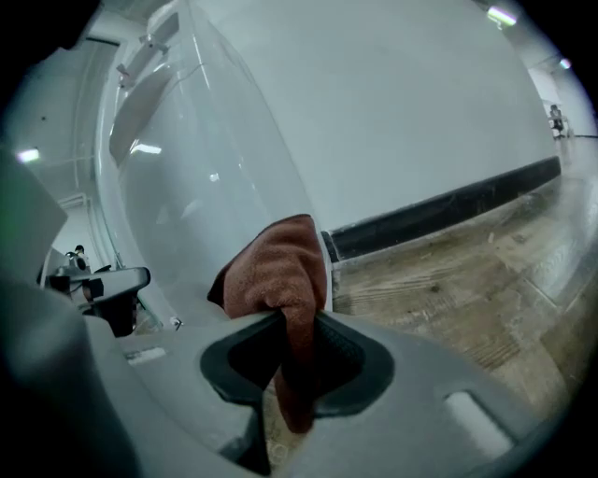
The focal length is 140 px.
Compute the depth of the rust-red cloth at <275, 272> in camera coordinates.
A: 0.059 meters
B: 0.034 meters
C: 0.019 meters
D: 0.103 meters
D

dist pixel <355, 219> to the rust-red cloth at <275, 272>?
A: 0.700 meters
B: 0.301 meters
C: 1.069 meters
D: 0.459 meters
B

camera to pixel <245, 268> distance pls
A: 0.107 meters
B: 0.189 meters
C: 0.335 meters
A

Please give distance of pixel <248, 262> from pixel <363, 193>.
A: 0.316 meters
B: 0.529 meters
A

